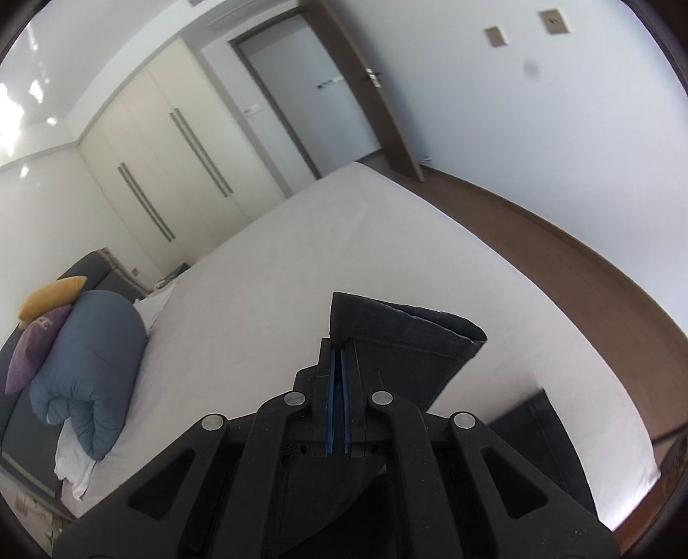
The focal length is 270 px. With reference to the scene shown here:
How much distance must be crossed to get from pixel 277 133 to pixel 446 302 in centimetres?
300.8

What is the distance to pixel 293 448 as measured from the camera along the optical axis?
6.9 centimetres

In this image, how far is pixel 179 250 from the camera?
2.723 metres

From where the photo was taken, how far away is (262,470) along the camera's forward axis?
0.051 metres

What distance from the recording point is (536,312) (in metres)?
0.339

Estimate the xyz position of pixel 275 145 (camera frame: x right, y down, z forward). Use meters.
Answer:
(-0.785, -1.643, 2.691)

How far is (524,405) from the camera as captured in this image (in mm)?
252

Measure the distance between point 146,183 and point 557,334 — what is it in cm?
337.3

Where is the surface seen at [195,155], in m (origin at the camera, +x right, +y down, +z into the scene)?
(-1.545, -1.365, 2.192)

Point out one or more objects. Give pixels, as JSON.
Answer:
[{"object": "pants", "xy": [404, 340]}, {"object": "bed", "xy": [301, 258]}]

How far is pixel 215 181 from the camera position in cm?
241.6

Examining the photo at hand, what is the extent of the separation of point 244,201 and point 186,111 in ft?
4.096

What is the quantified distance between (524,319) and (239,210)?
2.868 meters

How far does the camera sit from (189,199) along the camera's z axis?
2.447 m

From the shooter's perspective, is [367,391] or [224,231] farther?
[224,231]

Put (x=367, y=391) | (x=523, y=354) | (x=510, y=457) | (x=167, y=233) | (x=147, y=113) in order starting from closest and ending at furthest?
(x=510, y=457)
(x=367, y=391)
(x=523, y=354)
(x=147, y=113)
(x=167, y=233)

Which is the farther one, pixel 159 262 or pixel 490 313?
pixel 159 262

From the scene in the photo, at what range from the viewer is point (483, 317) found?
15.02 inches
